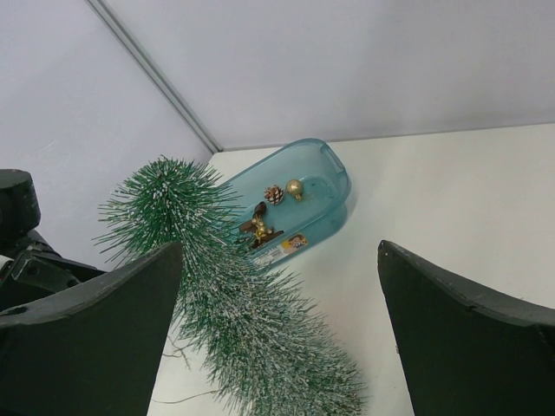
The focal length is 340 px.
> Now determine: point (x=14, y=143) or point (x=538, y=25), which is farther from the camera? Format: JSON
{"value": "point (x=14, y=143)"}
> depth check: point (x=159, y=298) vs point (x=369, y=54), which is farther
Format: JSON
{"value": "point (x=369, y=54)"}
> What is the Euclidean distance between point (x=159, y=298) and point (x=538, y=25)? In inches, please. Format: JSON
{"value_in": 24.4}
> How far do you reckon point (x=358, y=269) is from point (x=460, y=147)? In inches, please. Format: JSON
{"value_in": 11.8}
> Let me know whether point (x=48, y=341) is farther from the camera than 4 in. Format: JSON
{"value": false}
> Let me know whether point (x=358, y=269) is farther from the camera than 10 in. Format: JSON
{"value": true}
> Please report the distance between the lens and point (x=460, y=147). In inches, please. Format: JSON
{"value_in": 24.3}
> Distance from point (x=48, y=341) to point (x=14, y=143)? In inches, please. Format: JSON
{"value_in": 33.2}
